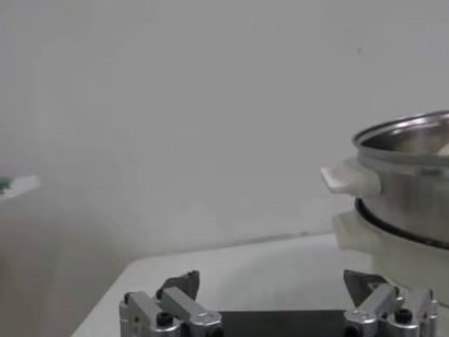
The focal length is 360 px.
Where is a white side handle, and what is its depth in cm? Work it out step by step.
Location: (349, 178)
Edge pixels: (326, 186), (375, 174)
Size in pixels = sqrt((375 - 326)**2 + (186 - 174)**2) = 50 px
Actual size ~ 4.4 cm
Depth = focal length * actual size / size in pixels = 360 * 4.4 / 50 = 31.7 cm
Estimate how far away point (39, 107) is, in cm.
66.5
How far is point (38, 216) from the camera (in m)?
0.728
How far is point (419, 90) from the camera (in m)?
0.625
